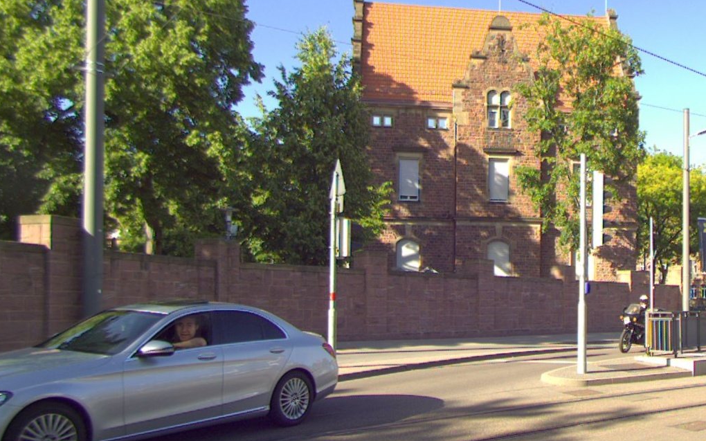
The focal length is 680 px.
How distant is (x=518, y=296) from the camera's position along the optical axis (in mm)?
25102

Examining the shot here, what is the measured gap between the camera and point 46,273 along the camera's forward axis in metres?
13.9

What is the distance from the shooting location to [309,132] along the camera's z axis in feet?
79.6

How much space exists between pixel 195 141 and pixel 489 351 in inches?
778

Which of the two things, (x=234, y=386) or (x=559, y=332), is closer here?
(x=234, y=386)

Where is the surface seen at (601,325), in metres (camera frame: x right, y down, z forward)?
(10.71, 4.27, 27.94)

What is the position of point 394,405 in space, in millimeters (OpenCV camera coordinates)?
(564, 2403, 9127)

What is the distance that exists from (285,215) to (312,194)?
4.00 feet

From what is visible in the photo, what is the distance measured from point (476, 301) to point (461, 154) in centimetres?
1791

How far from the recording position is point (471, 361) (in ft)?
48.0

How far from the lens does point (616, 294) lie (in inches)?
1138

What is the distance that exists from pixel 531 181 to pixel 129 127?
19.4m

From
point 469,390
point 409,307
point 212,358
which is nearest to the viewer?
point 212,358

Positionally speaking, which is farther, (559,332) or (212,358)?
(559,332)

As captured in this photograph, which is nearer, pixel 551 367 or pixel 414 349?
pixel 551 367

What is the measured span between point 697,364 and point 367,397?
7.57 metres

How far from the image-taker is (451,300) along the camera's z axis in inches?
910

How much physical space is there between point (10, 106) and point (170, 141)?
22.4ft

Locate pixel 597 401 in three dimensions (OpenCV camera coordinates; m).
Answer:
(3.51, 2.49, 9.25)

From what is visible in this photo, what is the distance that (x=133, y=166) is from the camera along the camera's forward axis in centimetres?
2963

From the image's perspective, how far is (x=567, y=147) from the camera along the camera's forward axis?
33.8 metres

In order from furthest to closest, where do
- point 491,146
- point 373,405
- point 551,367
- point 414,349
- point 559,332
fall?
point 491,146, point 559,332, point 414,349, point 551,367, point 373,405

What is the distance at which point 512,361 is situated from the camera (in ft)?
47.9
